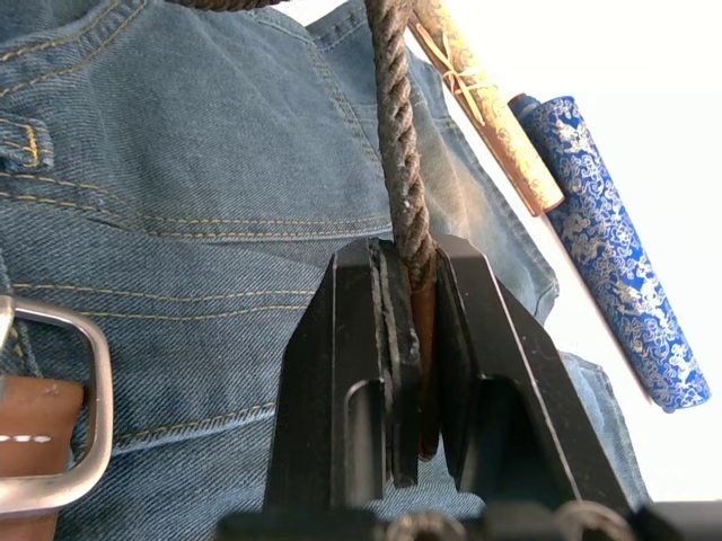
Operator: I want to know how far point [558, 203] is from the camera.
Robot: Approximately 0.513 m.
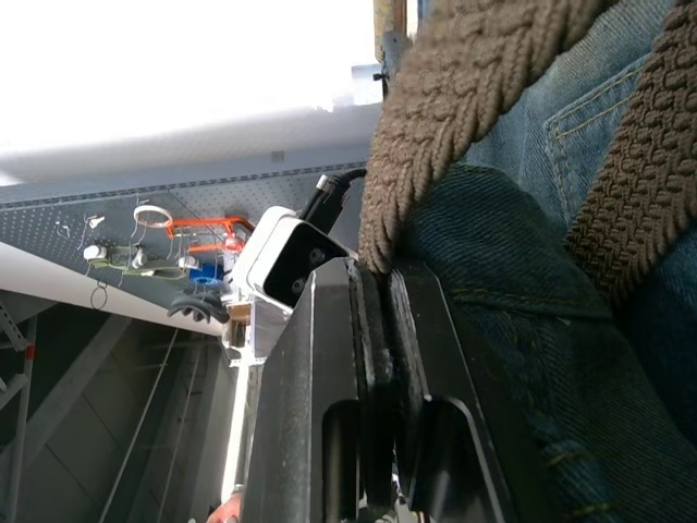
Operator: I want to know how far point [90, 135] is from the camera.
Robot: Approximately 0.900 m.
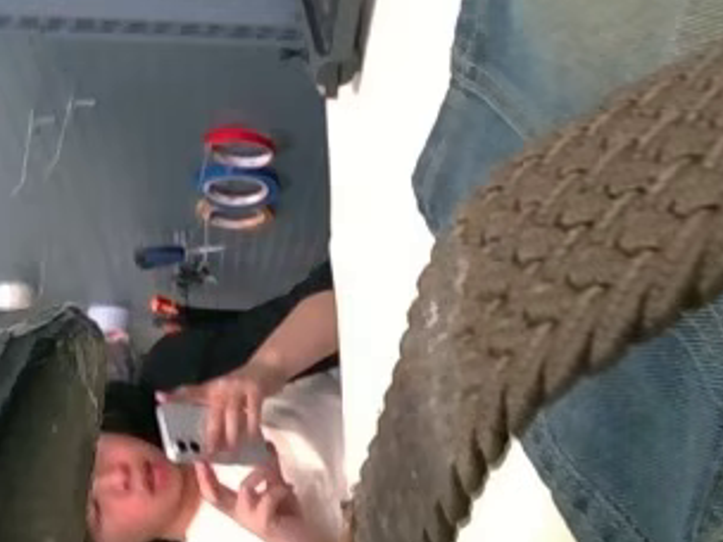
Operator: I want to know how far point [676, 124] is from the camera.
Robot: Approximately 0.083 m.
